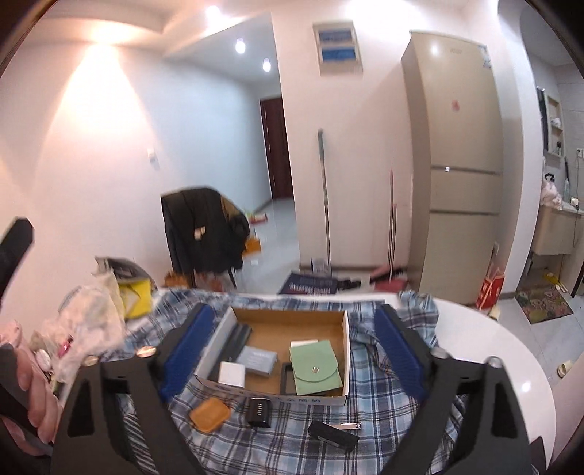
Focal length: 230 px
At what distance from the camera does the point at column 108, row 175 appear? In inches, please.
The distance from the camera to the point at column 108, row 175 is 50.3 inches.
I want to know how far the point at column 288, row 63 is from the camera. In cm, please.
The point at column 288, row 63 sits 133.4 centimeters from the camera.
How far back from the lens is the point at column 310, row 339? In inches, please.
Looking through the camera, the point at column 310, row 339 is about 15.9 inches away.
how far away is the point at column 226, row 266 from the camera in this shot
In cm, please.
From where the picture was taken, the point at column 226, row 266 is about 165.4 centimeters away.
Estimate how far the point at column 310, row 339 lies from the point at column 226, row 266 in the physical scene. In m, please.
The point at column 226, row 266 and the point at column 310, row 339 are 1.359 meters apart.
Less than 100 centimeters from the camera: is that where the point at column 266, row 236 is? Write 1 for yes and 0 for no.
0
